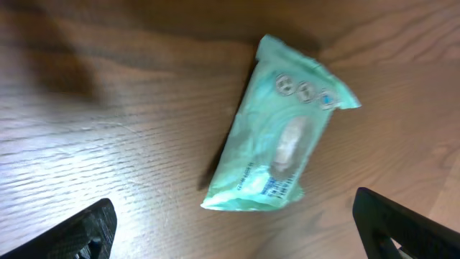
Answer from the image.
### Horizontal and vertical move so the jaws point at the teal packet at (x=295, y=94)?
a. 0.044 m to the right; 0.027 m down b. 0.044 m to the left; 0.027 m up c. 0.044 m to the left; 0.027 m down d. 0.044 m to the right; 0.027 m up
d

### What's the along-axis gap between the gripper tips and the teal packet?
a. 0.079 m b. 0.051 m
a

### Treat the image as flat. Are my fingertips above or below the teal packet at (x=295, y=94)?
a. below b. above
a

